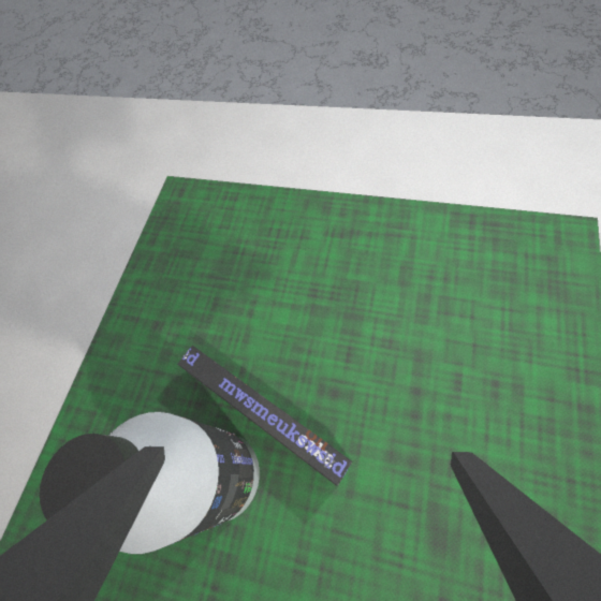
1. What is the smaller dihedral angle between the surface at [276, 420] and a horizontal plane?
0 deg
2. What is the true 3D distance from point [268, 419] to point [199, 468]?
8 centimeters
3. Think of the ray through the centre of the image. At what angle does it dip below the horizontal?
65 deg
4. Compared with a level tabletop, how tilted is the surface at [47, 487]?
0 deg
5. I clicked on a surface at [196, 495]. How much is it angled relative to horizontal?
63 deg
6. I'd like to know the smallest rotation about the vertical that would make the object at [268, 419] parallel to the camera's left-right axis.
35 deg
